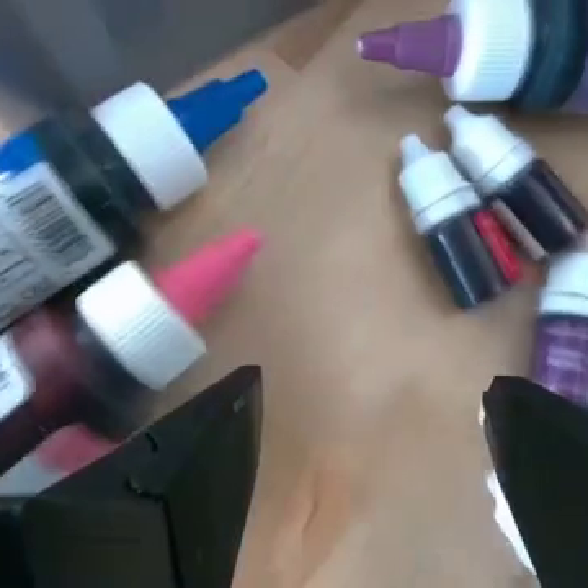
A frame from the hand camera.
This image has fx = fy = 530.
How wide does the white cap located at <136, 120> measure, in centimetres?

1.4 cm

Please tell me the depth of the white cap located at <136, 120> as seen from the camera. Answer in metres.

0.112 m

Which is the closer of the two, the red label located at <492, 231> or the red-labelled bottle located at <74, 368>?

the red-labelled bottle

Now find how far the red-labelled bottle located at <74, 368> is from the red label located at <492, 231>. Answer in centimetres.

10.0 cm

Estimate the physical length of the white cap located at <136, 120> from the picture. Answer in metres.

0.026 m

